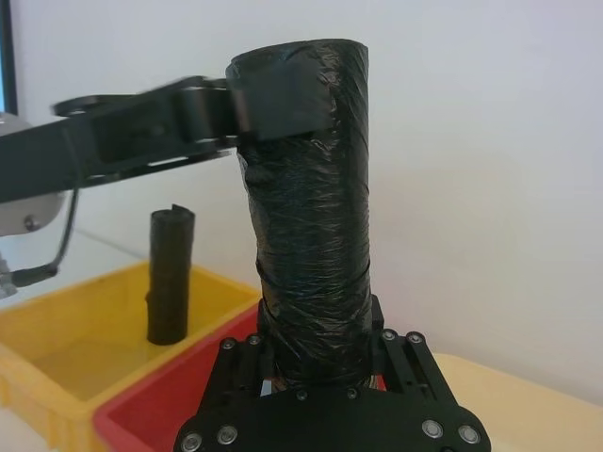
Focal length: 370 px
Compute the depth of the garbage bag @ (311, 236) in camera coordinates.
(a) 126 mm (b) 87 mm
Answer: a
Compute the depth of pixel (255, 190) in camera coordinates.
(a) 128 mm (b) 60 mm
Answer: a
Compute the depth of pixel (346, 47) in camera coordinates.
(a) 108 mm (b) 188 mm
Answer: a
